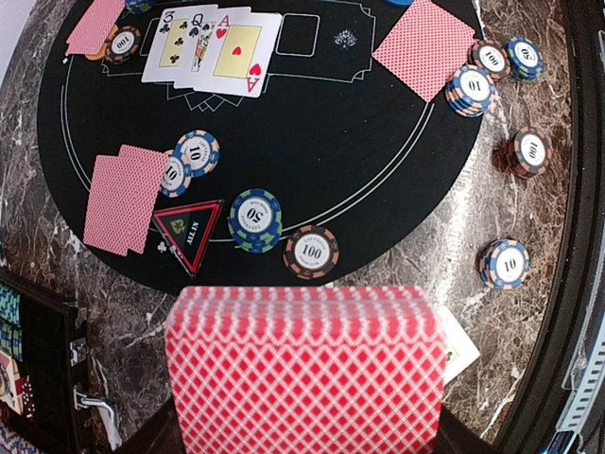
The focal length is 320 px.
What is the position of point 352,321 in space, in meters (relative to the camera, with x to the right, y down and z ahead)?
(0.012, 0.018, 0.062)

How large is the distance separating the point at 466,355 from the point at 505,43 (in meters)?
0.293

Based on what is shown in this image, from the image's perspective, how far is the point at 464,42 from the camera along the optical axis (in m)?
0.230

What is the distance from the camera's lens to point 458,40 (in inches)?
9.09

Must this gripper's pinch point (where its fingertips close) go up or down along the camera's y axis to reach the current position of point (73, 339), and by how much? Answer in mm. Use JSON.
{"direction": "down", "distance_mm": 53}

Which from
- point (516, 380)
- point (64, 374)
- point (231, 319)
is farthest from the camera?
point (64, 374)

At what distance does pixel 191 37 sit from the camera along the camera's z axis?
0.261m

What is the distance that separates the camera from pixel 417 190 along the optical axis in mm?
241

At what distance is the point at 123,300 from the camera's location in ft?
0.894

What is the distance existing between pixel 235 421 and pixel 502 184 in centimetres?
26.7

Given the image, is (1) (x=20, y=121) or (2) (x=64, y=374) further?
(1) (x=20, y=121)

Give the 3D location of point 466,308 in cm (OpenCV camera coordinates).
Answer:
(14.4, 6.7, 23.9)

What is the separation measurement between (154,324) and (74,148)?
0.653ft

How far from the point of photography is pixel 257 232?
245 millimetres

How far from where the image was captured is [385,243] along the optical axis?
244mm

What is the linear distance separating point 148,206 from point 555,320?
38.3cm

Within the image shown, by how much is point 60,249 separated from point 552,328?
0.499 metres

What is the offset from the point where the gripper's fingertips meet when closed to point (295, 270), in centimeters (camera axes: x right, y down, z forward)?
(-0.2, -2.1, 15.5)

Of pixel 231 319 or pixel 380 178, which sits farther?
pixel 380 178

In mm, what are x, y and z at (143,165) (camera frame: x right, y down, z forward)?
(-132, -54, 259)

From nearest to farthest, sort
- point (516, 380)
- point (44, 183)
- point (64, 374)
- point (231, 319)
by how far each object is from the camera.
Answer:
point (231, 319), point (516, 380), point (64, 374), point (44, 183)

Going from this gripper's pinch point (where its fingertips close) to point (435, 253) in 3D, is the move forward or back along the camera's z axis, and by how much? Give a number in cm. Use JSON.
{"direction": "forward", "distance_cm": 15.0}

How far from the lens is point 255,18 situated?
10.03 inches

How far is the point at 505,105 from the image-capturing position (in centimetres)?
23.3

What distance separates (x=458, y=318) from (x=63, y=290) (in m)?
0.386

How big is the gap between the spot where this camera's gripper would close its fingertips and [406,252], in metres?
0.179
